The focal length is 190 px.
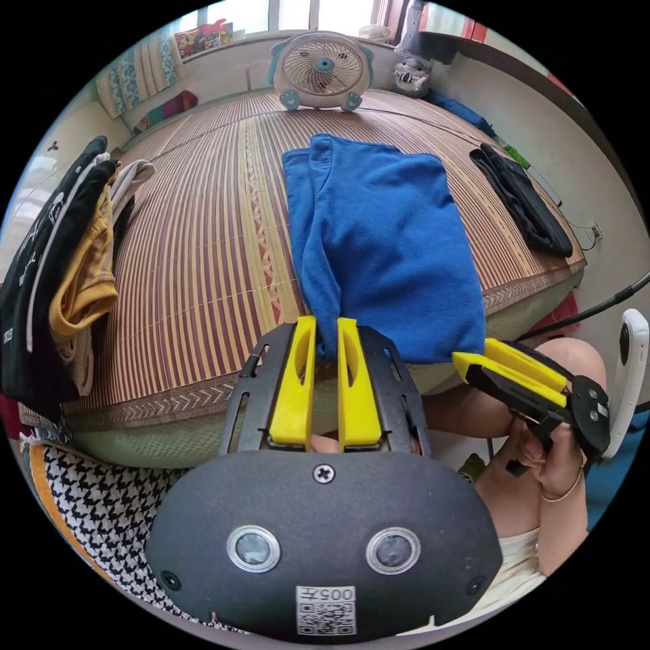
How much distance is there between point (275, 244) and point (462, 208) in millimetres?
343

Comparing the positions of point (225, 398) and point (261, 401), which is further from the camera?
point (225, 398)

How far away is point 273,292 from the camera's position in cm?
20.3

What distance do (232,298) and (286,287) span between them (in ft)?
0.203

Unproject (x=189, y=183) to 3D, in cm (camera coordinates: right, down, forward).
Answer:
(-26.0, -27.4, 23.7)

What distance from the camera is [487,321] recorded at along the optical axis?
21.7 centimetres

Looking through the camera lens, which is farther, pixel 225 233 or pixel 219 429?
pixel 225 233

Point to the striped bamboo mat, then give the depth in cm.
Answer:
(203, 236), 20.8 cm

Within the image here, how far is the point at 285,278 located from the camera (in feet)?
0.682

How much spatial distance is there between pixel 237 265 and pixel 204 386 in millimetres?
142

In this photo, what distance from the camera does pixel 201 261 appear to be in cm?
20.1

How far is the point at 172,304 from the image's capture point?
0.613 feet

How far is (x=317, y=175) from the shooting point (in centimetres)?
21.6

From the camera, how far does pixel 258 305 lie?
0.652 feet

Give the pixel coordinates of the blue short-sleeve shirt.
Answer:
(386, 250)

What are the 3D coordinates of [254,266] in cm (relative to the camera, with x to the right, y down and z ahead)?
(-8.5, -7.3, 20.7)

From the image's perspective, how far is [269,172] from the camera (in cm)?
24.4

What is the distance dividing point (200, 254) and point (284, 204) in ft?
0.435

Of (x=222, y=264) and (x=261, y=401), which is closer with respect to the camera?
(x=261, y=401)
